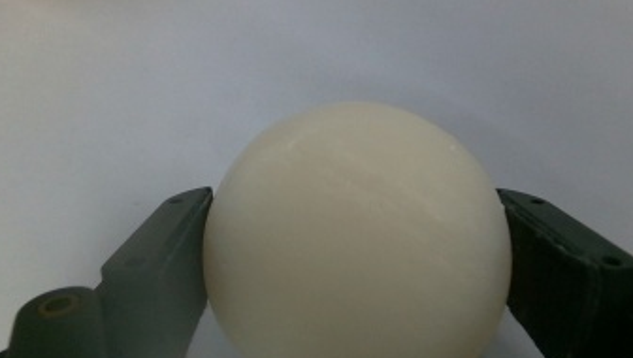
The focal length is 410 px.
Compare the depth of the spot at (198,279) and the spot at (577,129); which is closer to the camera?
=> the spot at (198,279)
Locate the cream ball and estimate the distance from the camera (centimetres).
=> (355,253), 7 cm
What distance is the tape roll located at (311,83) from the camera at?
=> tape roll not visible
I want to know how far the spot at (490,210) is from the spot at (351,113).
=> approximately 3 cm
